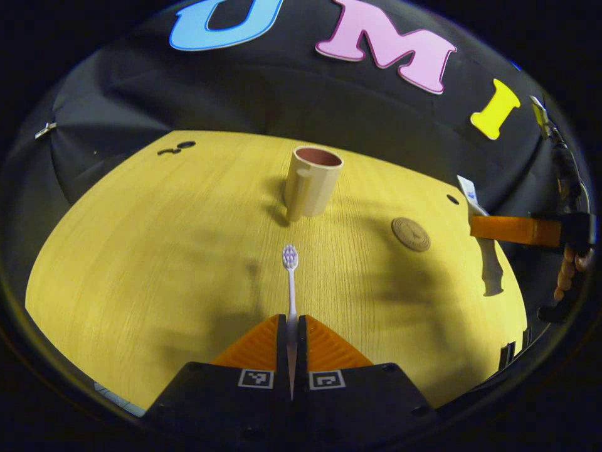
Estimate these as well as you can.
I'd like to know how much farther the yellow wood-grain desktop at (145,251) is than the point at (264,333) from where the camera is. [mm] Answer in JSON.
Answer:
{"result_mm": 99}
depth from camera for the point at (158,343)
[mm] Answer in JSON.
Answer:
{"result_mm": 130}
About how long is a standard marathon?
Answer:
A standard marathon is about 42.2 kilometres long.
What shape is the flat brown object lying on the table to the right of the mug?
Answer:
Round, like a disc
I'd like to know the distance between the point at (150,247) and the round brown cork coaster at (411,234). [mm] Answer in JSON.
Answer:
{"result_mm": 425}
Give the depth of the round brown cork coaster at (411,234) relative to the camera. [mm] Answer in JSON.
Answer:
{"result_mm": 337}
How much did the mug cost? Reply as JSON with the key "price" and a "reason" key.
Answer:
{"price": null, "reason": "The price can't be told from the photo."}
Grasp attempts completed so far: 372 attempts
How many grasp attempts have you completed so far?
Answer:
I have completed 372 grasp attempts so far.
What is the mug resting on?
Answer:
The yellow wooden table
